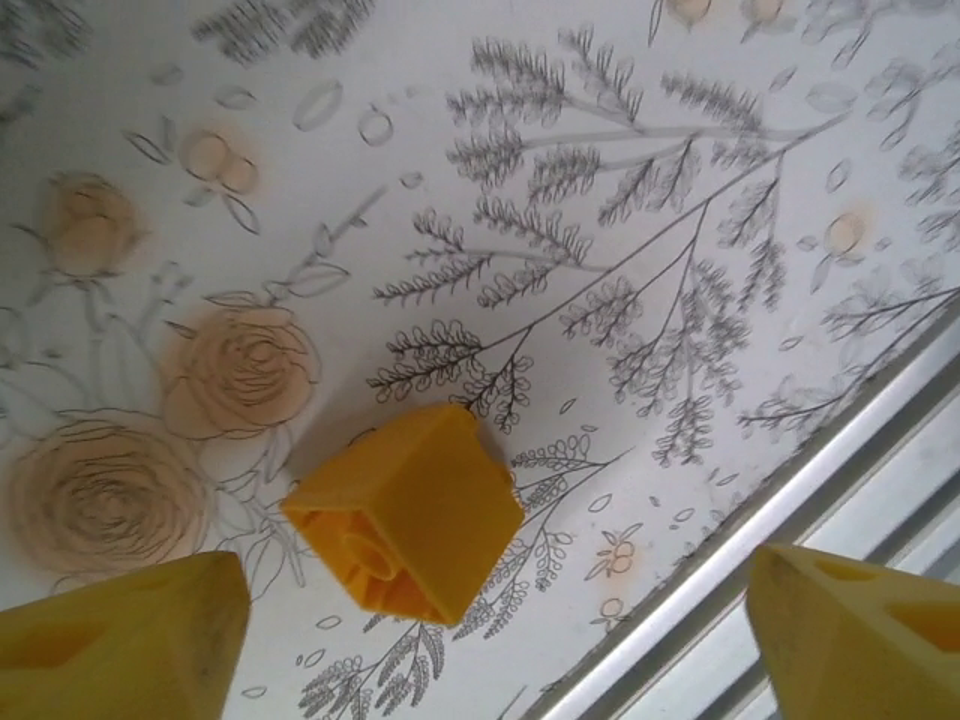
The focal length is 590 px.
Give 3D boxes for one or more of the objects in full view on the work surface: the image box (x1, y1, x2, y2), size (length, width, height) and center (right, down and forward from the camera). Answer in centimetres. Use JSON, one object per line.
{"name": "yellow plastic block", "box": [280, 405, 524, 624], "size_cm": [4.2, 3.2, 3.1], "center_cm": [-1.5, 3.2, 11.7]}

